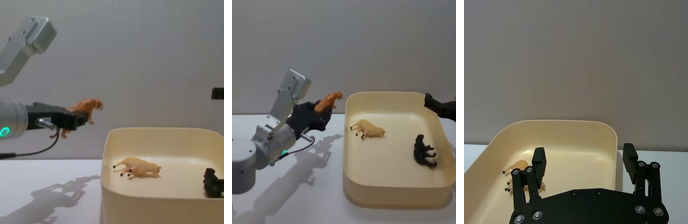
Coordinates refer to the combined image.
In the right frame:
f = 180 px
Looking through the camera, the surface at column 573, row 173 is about 0.38 m away.
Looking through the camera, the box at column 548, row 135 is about 0.41 m away.
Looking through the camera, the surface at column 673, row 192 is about 0.31 m away.
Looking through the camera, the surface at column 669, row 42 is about 0.26 m away.
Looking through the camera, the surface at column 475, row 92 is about 0.40 m away.
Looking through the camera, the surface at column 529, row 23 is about 0.29 m away.
